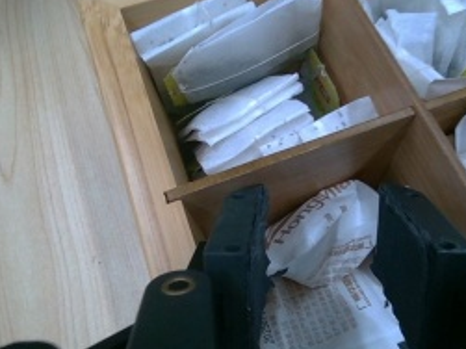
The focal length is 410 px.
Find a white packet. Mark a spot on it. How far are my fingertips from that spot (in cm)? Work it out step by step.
Where the fingertips would meet: pixel (320, 211), depth ≈ 11.2 cm
White packet: pixel (320, 238), depth ≈ 12.4 cm
Ahead = object depth − fingertip depth = 12.4 − 11.2 = 1.2 cm
Right of the fingertips ≈ 0.1 cm
Down from the fingertips ≈ 0.9 cm
Straight-line distance = √(ahead² + right² + down²) = √(1.2² + 0.1² + 0.9²) = 1.5 cm
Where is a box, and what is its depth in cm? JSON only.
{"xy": [398, 149], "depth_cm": 12.7}
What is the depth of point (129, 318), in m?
0.161
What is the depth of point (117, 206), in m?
0.180
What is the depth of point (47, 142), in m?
0.192
